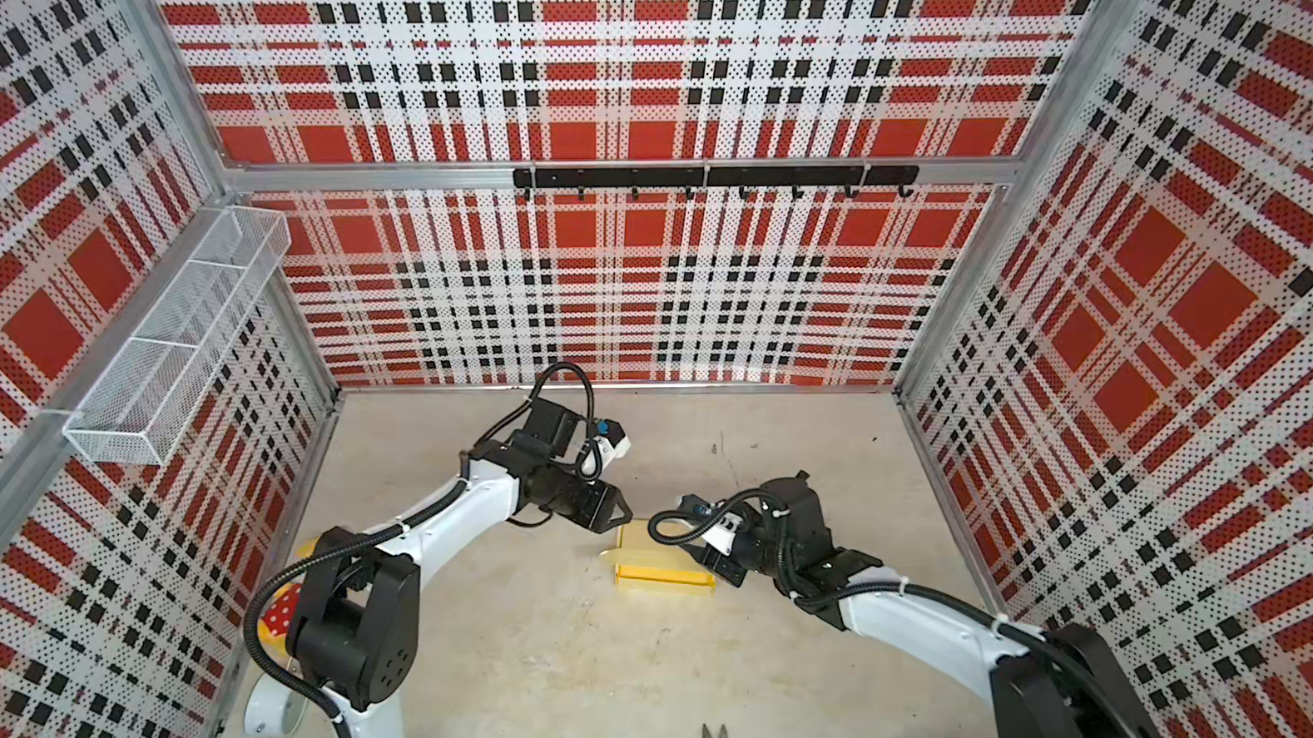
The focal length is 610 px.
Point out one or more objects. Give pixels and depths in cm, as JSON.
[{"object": "white wire mesh basket", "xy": [185, 333], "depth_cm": 78.1}, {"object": "black hook rail", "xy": [527, 181], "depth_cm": 90.1}]
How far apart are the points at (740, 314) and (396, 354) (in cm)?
68.5
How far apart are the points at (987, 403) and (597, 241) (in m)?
0.712
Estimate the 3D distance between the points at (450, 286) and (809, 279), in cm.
64.4
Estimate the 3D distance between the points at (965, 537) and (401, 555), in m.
0.990
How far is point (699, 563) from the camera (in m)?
0.796
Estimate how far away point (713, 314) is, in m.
1.168
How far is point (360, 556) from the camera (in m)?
0.521
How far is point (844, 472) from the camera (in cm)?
109.4
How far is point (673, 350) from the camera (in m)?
1.241
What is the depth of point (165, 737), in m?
0.800
